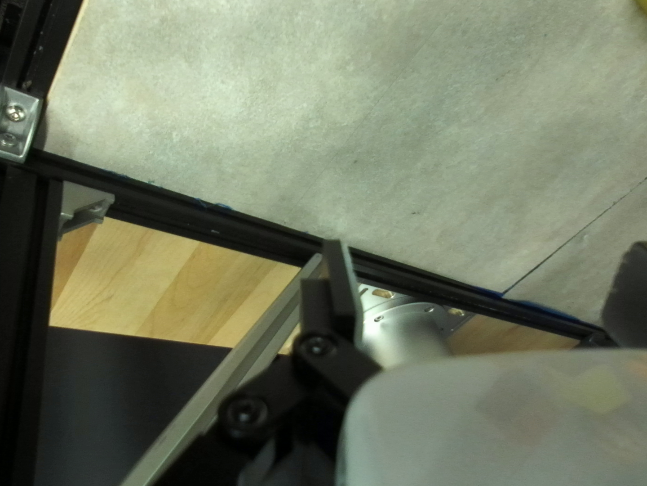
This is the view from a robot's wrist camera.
camera depth of the spot at 7,161 - 9 inches.
the spot at 139,306 vs the spot at 137,355 nearer - The spot at 139,306.
depth order the spot at 97,463 vs the spot at 567,419 - farther - The spot at 97,463.
more distant: the spot at 297,73 or the spot at 376,429 - The spot at 297,73.
